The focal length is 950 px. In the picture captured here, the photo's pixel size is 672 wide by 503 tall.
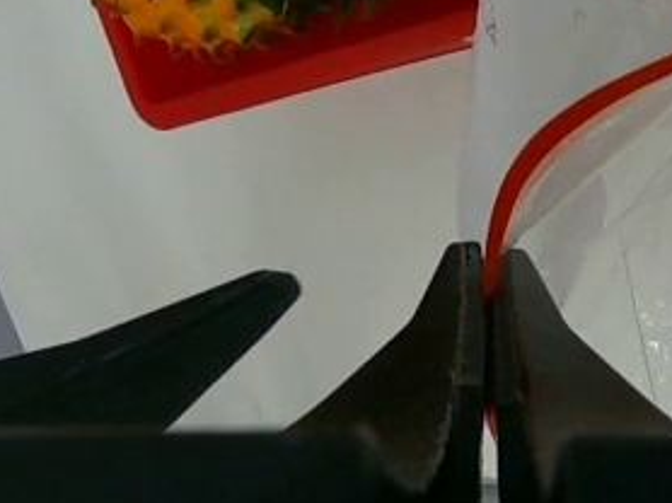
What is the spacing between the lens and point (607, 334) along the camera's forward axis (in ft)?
1.39

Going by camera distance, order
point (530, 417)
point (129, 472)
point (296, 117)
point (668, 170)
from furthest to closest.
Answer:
1. point (296, 117)
2. point (668, 170)
3. point (530, 417)
4. point (129, 472)

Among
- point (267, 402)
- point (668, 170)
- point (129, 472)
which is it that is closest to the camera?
point (129, 472)

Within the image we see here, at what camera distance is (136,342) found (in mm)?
193

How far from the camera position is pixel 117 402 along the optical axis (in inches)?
7.90

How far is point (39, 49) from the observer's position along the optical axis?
65.2cm

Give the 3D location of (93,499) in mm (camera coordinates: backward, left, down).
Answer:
(-36, 8, 9)

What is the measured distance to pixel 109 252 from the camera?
68.9 centimetres

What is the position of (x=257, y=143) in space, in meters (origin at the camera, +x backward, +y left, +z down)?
(-0.538, 0.042, -0.061)

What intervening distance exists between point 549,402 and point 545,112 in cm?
8.5

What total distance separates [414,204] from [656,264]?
0.430 feet

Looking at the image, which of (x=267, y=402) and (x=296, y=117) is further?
(x=267, y=402)

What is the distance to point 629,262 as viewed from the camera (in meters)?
0.40

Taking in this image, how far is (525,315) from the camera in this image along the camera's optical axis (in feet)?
0.36

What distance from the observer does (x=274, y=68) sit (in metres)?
0.39

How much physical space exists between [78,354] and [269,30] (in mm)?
241

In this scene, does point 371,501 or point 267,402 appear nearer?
point 371,501

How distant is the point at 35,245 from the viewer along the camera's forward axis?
0.76 m

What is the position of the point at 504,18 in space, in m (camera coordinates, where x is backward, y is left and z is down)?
(-0.155, -0.028, -0.039)

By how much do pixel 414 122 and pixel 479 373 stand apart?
1.203ft

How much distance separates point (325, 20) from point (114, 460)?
0.38m

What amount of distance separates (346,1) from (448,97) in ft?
0.32

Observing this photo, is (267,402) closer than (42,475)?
No
